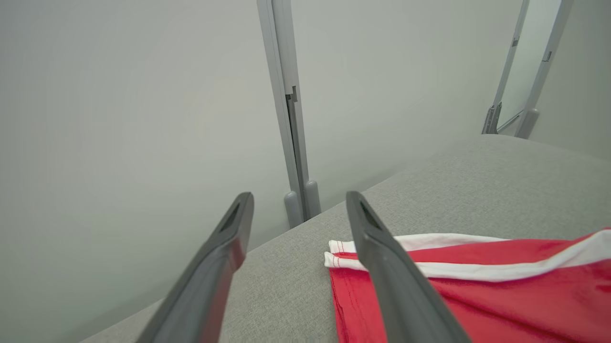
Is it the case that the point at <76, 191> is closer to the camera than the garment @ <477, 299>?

No.

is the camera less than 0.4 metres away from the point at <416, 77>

No.

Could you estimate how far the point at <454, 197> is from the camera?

37.6 centimetres.

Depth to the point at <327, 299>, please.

24.9 centimetres.

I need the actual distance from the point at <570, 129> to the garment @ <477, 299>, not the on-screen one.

118.5 centimetres.

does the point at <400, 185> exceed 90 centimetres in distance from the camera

No.

